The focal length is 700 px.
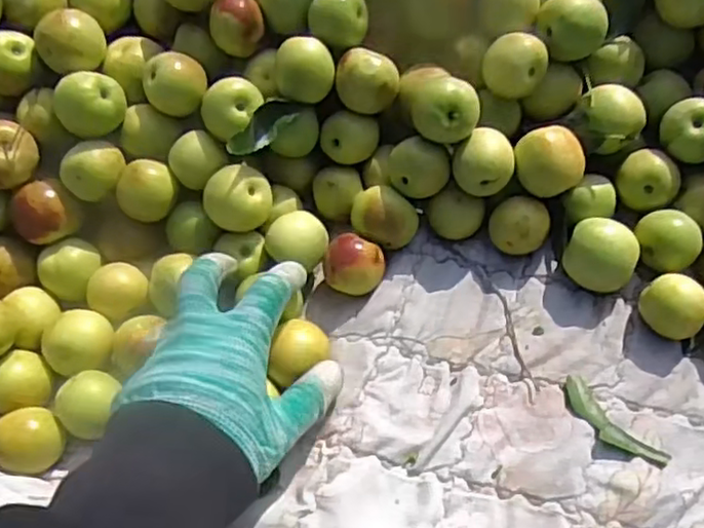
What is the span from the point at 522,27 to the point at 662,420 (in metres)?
0.230

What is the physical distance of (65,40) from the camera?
398mm

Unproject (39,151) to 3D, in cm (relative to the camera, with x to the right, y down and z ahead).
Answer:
(-18.4, -6.6, 41.3)

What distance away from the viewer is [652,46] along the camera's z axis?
1.378 ft

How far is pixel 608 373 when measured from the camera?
15.03 inches

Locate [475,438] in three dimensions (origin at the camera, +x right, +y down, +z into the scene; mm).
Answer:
(65, 92, 370)

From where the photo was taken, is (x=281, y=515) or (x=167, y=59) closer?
(x=281, y=515)

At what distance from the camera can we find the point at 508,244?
410 millimetres

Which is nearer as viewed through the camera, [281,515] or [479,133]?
[281,515]

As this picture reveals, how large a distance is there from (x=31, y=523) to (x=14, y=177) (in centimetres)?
21.2

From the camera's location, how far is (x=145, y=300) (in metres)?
0.418

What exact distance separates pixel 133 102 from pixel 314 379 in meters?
0.202

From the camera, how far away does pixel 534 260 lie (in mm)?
420

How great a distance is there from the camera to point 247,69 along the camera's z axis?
0.424 m

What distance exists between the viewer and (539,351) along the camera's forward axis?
1.281 ft

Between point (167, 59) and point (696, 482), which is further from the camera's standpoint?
point (167, 59)

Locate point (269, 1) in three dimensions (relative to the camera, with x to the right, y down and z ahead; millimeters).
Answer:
(-49, -155, 416)

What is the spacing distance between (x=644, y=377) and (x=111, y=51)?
1.177 ft

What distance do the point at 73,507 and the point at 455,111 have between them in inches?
10.41

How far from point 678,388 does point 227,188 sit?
0.879 ft

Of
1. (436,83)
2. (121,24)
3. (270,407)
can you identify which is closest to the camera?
(270,407)

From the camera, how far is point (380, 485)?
1.184 feet

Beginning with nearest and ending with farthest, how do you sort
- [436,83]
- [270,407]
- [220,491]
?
[220,491] → [270,407] → [436,83]
